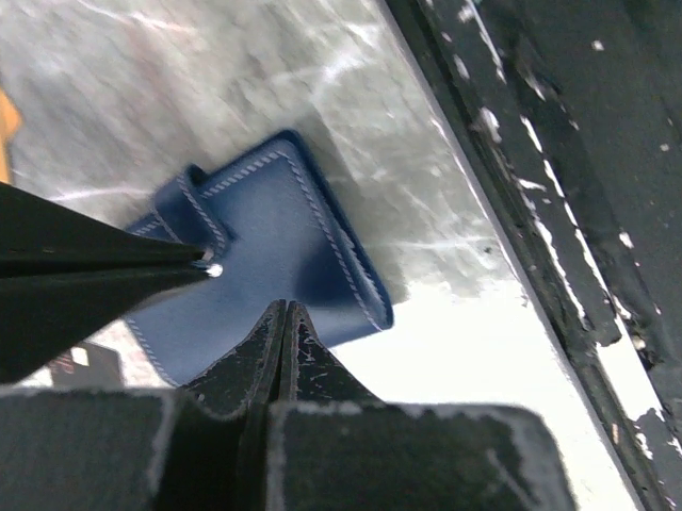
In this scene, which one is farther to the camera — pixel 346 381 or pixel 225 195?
pixel 225 195

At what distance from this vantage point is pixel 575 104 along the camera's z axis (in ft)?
0.42

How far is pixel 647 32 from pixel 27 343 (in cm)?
16.5

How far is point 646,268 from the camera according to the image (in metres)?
0.14

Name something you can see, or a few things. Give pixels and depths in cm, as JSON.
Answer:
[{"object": "card holder", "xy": [285, 240], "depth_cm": 15.5}]

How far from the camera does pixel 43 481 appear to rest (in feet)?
0.09

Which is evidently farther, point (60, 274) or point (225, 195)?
point (225, 195)

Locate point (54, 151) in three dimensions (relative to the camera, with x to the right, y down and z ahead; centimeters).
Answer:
(-12.3, -4.5, 18.9)

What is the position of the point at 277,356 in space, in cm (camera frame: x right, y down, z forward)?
(-1.3, 2.1, 9.6)

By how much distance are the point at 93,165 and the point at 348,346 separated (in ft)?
0.42

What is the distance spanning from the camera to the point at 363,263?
0.16m

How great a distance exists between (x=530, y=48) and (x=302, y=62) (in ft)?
0.21

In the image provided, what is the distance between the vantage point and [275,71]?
5.83 inches

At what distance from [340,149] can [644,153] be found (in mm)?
85

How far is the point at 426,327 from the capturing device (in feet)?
0.55

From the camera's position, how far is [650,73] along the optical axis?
12.0cm

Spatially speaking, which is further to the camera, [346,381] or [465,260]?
[465,260]

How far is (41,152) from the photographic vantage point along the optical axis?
7.52 inches
